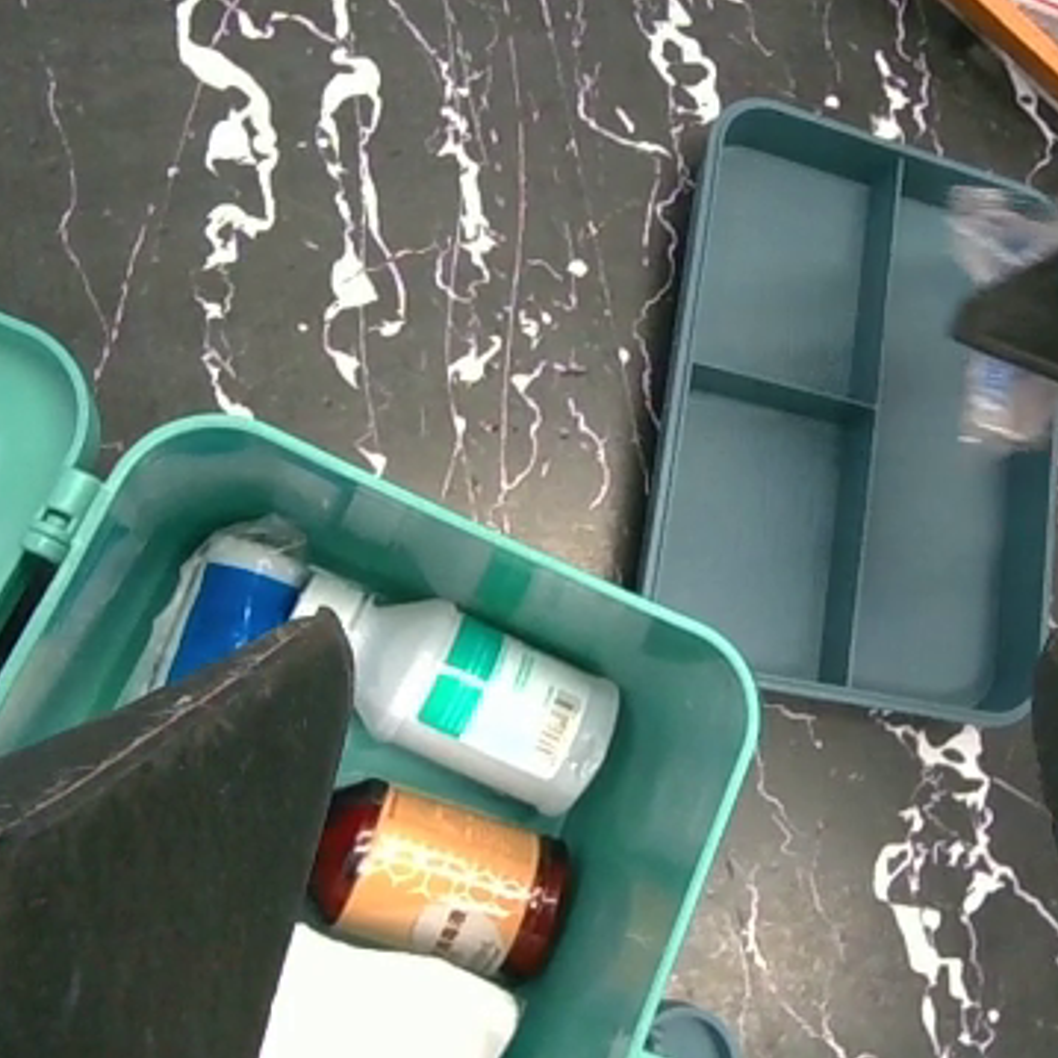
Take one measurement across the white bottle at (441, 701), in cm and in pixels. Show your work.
Physical size ≈ 4.4 cm
Endpoints: (417, 757), (478, 620)
Apparent size = √((478 - 417)² + (757 - 620)²) = 150 px
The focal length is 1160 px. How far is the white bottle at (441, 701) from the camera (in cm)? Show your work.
Distance from the camera = focal length × physical size / apparent size = 1160 × 4.4 / 150 = 34.0 cm
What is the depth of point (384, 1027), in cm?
28.3
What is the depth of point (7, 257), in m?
0.357
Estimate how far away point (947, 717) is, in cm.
40.6
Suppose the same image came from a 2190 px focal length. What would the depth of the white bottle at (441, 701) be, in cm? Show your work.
Distance from the camera = focal length × physical size / apparent size = 2190 × 4.4 / 150 = 64.2 cm
